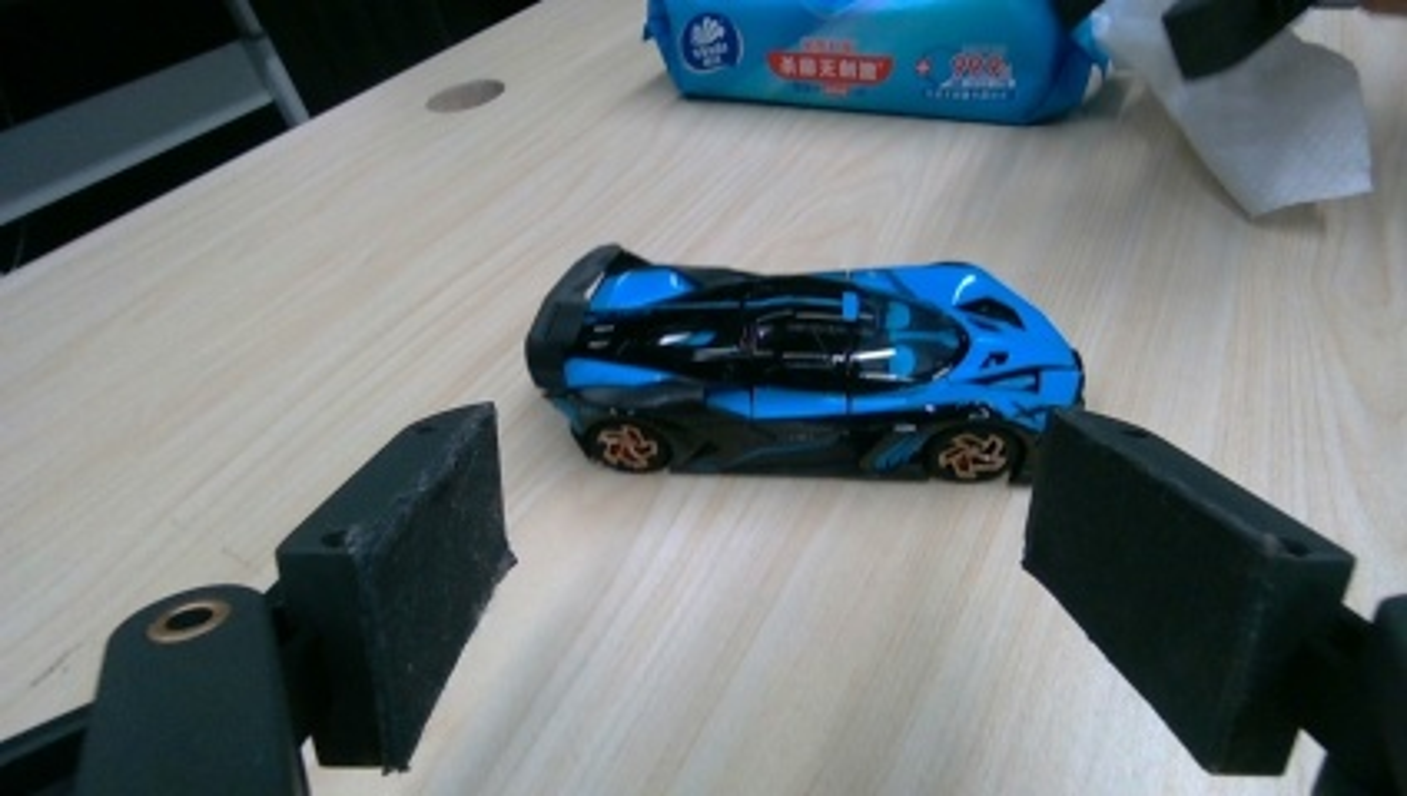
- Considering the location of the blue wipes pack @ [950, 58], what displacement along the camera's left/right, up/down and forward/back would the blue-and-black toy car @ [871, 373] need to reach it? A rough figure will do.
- 7 centimetres to the right / 14 centimetres up / 13 centimetres forward
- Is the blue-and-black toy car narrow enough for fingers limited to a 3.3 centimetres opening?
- no
